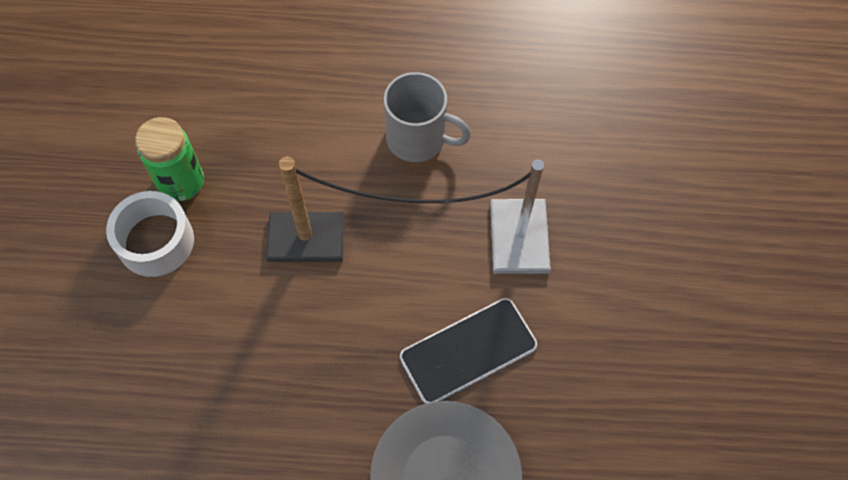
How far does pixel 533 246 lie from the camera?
112.1cm

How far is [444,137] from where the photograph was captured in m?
1.171

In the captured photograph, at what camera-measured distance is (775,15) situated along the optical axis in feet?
4.239

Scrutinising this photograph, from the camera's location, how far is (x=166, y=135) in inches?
41.98

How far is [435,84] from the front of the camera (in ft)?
3.731

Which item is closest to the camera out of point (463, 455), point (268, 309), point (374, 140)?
point (463, 455)

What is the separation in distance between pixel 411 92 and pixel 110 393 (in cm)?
52.6

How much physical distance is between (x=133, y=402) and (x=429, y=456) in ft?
1.153

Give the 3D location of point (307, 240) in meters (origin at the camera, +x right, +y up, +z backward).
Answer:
(-0.145, -0.001, -1.121)

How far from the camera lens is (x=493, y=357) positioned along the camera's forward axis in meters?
1.068

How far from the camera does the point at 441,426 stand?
103.2 centimetres

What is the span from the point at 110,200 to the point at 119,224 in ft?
0.222

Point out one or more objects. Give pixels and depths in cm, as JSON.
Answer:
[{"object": "phone", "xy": [468, 351], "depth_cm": 107.0}]

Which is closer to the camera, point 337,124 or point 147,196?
point 147,196

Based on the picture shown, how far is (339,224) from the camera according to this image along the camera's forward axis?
3.709 feet

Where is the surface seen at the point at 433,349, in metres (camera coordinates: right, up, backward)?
(0.011, -0.131, -1.071)

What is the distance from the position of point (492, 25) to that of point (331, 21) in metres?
0.230

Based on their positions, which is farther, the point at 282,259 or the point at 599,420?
the point at 282,259
